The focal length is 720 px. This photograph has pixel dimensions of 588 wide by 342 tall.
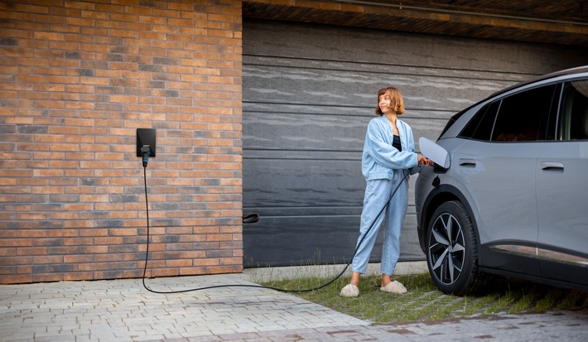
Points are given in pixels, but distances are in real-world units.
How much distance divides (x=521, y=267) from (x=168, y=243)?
3672 millimetres

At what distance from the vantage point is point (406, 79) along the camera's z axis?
29.6 feet

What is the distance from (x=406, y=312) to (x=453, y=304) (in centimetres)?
54

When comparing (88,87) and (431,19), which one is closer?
(88,87)

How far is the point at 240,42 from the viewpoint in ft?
25.2

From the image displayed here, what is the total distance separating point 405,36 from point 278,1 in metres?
1.99

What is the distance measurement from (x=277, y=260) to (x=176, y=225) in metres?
1.41

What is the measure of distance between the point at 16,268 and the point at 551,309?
482 centimetres

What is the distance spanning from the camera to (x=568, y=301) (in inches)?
219

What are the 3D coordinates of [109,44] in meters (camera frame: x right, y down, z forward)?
(-1.84, -1.27, 7.21)

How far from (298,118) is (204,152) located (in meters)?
1.47

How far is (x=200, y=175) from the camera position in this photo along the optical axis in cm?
747

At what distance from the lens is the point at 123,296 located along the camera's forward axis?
242 inches

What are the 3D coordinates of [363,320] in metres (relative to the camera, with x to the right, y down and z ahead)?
(0.49, 1.03, 5.00)

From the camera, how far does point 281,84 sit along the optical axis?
8430 mm

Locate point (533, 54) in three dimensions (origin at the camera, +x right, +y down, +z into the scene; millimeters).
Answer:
(3201, -1559, 9625)

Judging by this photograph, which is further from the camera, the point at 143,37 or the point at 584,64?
the point at 584,64

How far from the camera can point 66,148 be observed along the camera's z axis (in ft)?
23.1

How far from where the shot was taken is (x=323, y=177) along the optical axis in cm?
855

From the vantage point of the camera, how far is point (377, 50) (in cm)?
889

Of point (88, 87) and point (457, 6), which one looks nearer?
point (88, 87)
